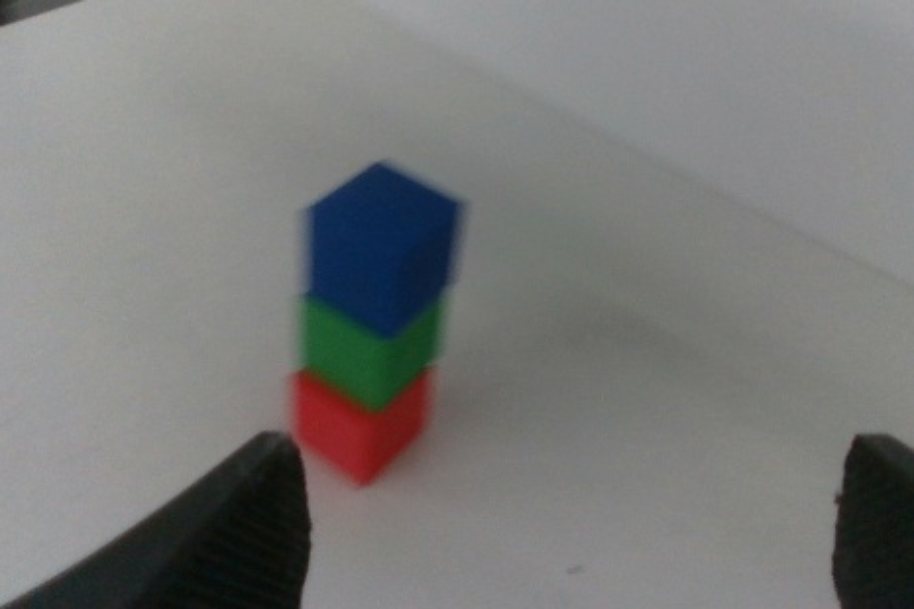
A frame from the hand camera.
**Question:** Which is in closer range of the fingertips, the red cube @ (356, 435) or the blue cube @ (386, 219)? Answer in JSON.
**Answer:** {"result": "blue cube"}

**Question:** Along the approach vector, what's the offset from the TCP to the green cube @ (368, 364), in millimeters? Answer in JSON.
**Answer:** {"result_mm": 255}

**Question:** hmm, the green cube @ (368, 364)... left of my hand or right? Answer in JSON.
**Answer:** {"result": "left"}

